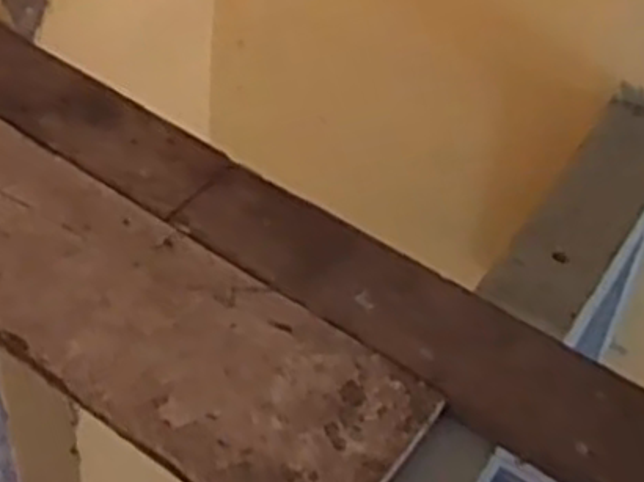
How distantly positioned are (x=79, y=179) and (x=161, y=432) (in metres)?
0.191

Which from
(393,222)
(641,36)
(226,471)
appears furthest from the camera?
(393,222)

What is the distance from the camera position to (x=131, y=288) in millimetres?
611

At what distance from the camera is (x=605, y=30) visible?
779mm

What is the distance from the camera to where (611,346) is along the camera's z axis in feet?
3.102

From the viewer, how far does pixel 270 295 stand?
61.9 cm

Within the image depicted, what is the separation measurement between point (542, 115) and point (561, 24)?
0.077 m

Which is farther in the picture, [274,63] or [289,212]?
[274,63]

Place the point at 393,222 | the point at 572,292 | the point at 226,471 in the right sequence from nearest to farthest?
the point at 226,471
the point at 572,292
the point at 393,222

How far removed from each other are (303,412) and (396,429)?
49mm

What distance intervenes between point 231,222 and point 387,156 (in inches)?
11.90

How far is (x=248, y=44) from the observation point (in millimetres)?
970

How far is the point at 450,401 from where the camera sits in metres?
0.595

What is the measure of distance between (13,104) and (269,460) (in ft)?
1.021

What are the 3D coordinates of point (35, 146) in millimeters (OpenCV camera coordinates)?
(-184, -60, 677)

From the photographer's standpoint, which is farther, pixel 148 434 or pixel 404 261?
pixel 404 261

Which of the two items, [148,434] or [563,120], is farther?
[563,120]

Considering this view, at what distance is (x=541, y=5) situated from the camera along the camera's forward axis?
0.796m

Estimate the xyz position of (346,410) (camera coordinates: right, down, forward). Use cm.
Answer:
(1.2, 8.9, 57.4)

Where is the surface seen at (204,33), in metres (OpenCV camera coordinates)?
(-0.110, -0.194, 0.990)

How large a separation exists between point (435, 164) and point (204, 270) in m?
0.335

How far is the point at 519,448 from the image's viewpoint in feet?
1.914

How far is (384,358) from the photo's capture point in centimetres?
60.5
